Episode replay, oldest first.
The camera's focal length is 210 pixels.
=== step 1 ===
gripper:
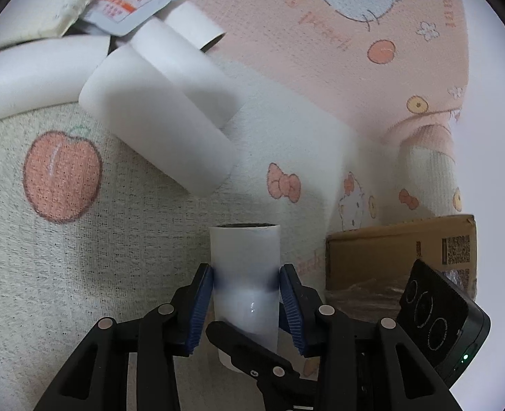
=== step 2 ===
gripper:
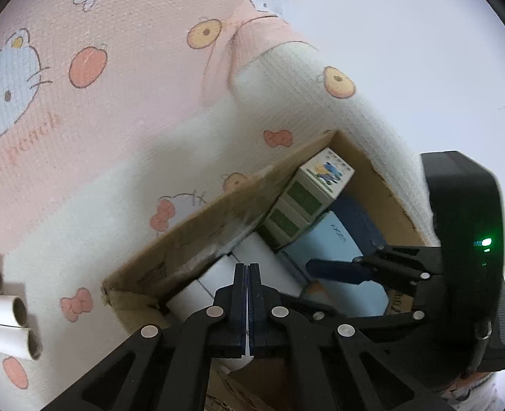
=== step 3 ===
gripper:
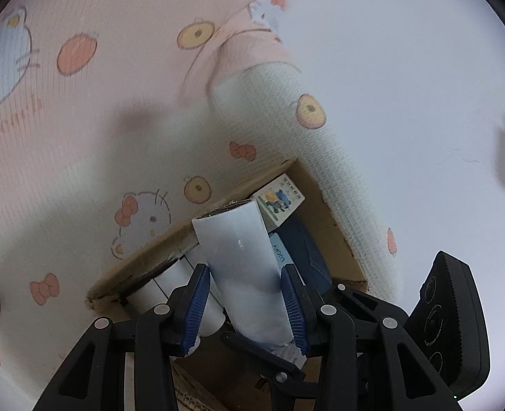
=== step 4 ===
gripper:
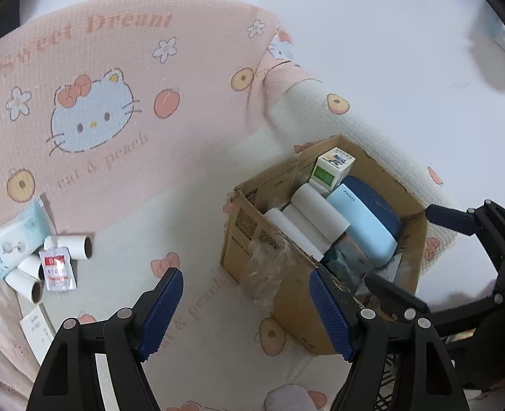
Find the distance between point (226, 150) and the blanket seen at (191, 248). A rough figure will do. About 28 centimeters.
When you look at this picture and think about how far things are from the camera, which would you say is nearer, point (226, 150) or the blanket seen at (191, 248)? The blanket seen at (191, 248).
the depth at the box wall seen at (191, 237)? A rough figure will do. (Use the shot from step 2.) About 13 centimeters.
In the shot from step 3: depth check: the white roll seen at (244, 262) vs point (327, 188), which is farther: Point (327, 188).
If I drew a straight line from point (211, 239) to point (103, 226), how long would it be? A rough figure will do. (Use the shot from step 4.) About 22 centimeters.
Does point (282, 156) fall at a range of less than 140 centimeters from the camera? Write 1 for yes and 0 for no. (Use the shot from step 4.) 1
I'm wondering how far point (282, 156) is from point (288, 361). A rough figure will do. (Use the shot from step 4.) About 47 centimeters.
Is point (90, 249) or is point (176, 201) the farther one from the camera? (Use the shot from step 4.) Point (176, 201).
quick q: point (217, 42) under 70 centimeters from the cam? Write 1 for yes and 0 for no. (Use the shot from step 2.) 1
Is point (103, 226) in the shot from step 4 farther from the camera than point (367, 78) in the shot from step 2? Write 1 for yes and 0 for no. 1
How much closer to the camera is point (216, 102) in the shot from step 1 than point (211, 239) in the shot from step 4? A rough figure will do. 27 centimeters.
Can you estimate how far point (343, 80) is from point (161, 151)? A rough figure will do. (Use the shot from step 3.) About 36 centimeters.
